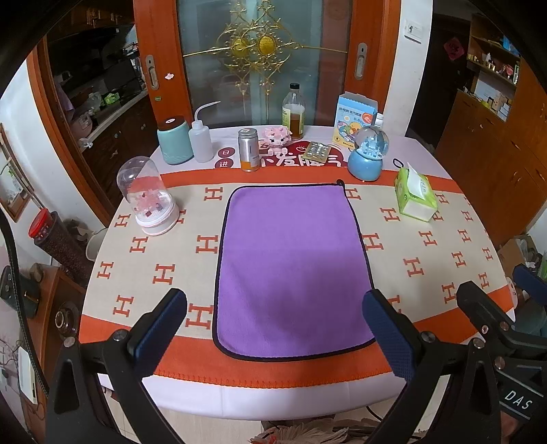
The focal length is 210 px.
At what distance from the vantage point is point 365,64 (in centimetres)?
55.1

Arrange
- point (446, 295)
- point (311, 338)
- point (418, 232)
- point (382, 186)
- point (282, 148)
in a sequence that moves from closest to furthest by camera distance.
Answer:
point (311, 338), point (446, 295), point (418, 232), point (382, 186), point (282, 148)

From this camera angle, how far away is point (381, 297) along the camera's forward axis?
3.78 inches

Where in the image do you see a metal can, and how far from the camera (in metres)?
[249, 149], 0.506 metres

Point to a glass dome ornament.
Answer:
(149, 196)

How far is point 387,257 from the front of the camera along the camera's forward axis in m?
0.394

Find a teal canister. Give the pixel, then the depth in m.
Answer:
[174, 140], 0.532 m

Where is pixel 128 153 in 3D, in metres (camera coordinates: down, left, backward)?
(-0.648, 1.193, -1.366)

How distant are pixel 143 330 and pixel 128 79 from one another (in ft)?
7.350

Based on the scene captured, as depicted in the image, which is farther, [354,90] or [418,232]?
[354,90]

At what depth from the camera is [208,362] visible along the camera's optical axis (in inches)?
10.97

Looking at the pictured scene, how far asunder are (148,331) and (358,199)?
1.704 feet

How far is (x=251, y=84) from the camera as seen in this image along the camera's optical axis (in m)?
0.660

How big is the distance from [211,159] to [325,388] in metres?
0.645

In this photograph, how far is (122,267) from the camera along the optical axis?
0.377m

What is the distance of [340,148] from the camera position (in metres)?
0.651

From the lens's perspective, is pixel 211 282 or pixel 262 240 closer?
pixel 211 282

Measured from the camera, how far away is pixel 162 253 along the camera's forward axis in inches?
15.86

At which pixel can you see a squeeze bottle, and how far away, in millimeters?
(202,137), 535 millimeters

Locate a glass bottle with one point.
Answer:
(293, 113)

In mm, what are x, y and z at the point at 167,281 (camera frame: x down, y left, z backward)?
(97, 204, -365)

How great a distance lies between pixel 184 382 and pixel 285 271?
0.885 feet

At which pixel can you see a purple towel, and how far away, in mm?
(291,266), 382 mm
